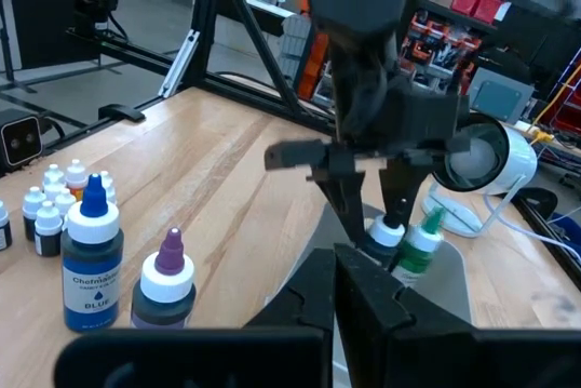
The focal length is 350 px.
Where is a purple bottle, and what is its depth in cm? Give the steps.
Pixel: (163, 296)
Edge pixels: (141, 277), (192, 281)
Apparent size = √((192 - 141)² + (281 - 277)²) = 51 px
True size ≈ 2.6 cm
Depth = focal length · true size / apparent size = 350 · 2.6 / 51 = 17.8 cm
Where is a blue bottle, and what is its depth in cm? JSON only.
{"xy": [94, 236], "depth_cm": 20.4}
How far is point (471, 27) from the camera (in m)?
1.951
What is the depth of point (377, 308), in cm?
6.6
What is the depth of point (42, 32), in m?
2.281
